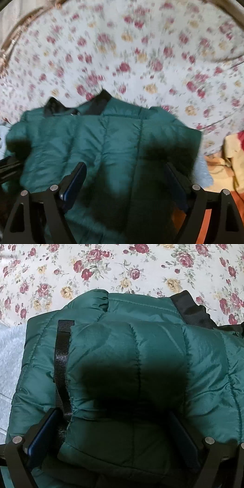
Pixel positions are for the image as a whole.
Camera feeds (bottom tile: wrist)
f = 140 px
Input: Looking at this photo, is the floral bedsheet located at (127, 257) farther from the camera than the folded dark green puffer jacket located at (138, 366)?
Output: Yes.
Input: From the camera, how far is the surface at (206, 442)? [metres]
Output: 0.063 m.
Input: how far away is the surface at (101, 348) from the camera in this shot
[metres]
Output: 0.082 m.
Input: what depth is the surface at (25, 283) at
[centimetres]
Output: 21.6 cm.
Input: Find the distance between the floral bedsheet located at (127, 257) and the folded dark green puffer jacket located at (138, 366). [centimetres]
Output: 20.1 cm.
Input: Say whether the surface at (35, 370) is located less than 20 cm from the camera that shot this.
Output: Yes.
